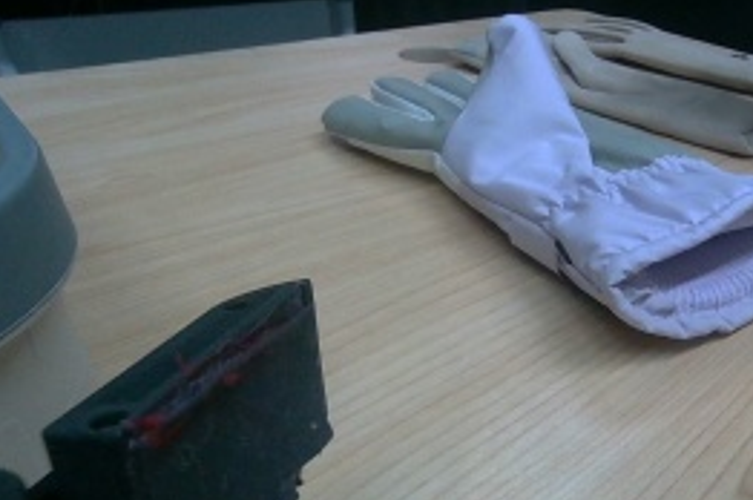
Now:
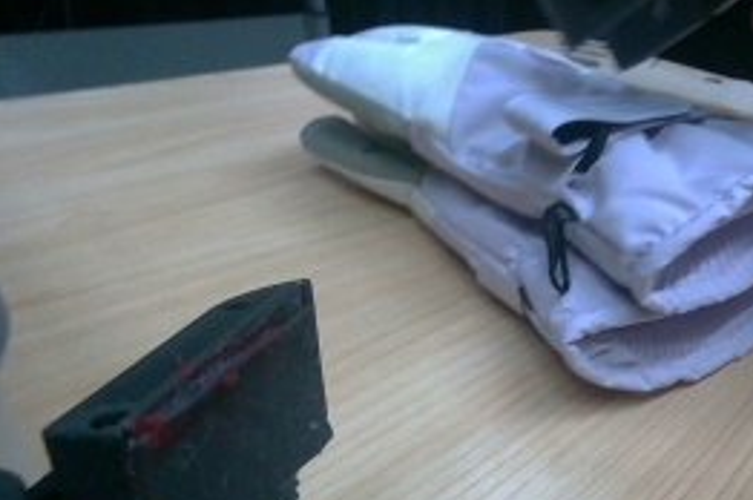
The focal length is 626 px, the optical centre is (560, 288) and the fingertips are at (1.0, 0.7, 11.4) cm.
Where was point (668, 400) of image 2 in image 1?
[700, 352]
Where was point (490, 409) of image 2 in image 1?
[520, 359]
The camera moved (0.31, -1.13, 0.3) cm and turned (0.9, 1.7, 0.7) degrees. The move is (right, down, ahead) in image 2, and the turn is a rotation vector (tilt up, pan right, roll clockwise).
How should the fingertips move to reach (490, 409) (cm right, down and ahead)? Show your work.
Same point in image 1: (520, 359)
Lens distortion: small
Corrected for the turn = (520, 359) rotated by (-0.9, -1.7, -0.7) degrees = (502, 370)
Shift in y = 370 − 409 = -39 px
Pixels from centre = 370 − 288 = 82 px
Depth = (focal length × move down − pixels from centre × move ahead) ÷ shift = (626 × (-1.13) − 82 × 0.3) ÷ (-39) = (-707.38 − 24.6) ÷ (-39) = -731.98 ÷ (-39) = 18.8 cm
Right of the camera = (x − centre x) × depth ÷ focal length = (490 − 560) × 18.8 ÷ 626 = -2.1 cm
Down from the camera = (y − centre y) × depth ÷ focal length = (409 − 288) × 18.8 ÷ 626 = 3.6 cm
From the fingertips = (right, down, depth) − fingertips = (-2.1, 3.6, 18.8) − (1.0, 0.7, 11.4) = (-3.1, 2.9, 7.4) cm
Between the fingers? no
